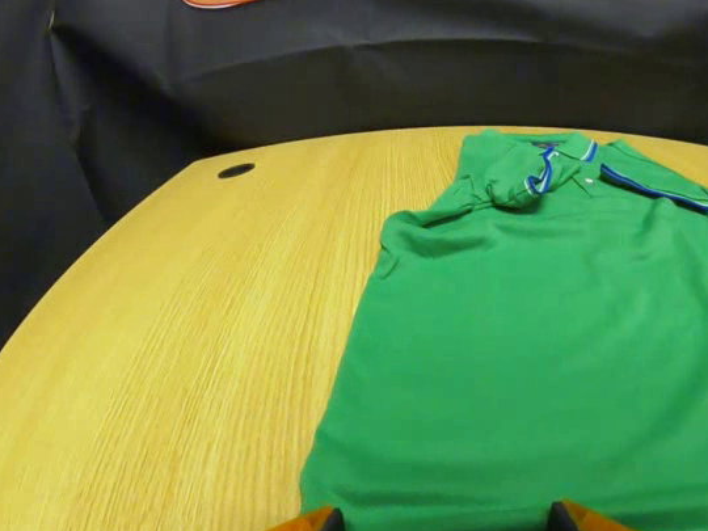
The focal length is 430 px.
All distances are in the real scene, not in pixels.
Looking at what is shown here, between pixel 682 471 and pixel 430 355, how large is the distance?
126 mm

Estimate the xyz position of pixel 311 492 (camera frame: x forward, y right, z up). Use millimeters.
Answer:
(135, -20, -93)

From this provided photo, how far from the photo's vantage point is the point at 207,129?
2.169 feet

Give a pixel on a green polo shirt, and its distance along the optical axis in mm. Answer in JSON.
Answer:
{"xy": [591, 373], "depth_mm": 158}

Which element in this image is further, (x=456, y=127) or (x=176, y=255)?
(x=456, y=127)

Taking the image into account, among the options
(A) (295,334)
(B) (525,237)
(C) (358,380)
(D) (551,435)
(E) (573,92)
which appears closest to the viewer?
(D) (551,435)

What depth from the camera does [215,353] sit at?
0.220 metres

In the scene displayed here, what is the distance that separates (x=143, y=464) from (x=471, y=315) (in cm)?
18.5

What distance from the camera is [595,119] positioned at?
584mm

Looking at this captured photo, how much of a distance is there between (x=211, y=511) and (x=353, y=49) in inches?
25.35

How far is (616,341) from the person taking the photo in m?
0.171

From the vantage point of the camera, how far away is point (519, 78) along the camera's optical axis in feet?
1.847

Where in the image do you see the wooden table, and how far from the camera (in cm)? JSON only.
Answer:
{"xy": [165, 359], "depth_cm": 22.4}

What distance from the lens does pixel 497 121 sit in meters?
0.618

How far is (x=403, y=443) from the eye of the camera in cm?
14.7

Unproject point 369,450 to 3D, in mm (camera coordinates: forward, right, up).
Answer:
(147, 3, -80)

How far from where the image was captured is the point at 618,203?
0.304 meters

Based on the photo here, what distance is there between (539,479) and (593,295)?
0.129 meters

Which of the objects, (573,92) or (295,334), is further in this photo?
(573,92)
